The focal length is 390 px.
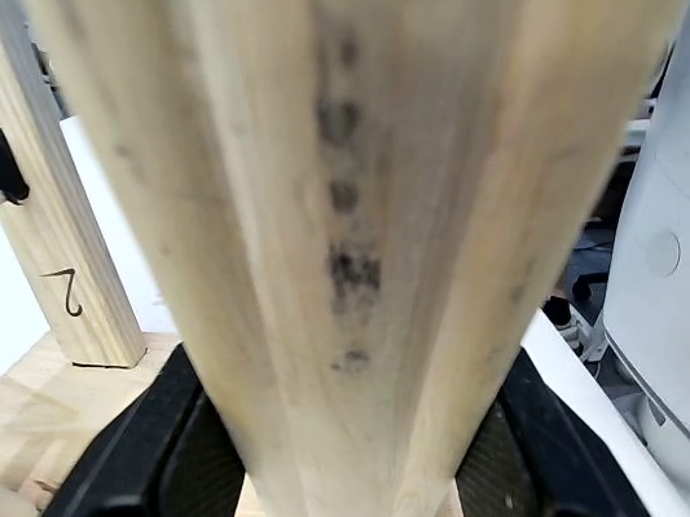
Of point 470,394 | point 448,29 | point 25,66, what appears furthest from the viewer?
point 25,66

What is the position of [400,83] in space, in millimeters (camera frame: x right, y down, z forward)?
(5, -14, 34)

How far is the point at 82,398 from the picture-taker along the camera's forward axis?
233 mm

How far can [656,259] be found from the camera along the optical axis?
7.38 inches

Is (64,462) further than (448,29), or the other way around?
(64,462)

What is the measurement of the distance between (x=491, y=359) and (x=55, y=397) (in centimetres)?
27.2

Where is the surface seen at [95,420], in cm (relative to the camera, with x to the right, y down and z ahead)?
(-14.0, 9.1, 21.9)

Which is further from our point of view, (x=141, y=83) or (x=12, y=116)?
(x=12, y=116)

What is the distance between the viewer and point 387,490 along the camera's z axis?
2.61 inches

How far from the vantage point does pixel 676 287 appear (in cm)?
17.7

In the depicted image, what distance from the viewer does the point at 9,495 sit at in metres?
0.170

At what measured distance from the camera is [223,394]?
6.1 centimetres

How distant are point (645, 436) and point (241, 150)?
0.837ft

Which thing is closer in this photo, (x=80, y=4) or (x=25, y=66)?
(x=80, y=4)

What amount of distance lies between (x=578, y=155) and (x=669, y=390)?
0.207m

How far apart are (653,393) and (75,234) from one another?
0.991 ft

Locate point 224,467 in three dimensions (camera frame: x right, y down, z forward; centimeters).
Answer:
(-2.1, 3.6, 6.6)

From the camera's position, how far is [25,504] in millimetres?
172

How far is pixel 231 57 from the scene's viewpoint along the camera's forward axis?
0.112 ft

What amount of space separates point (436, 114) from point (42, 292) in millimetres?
261

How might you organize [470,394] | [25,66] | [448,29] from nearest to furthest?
1. [448,29]
2. [470,394]
3. [25,66]

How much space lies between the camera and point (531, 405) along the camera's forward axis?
0.058 meters

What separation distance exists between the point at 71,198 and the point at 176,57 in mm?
208
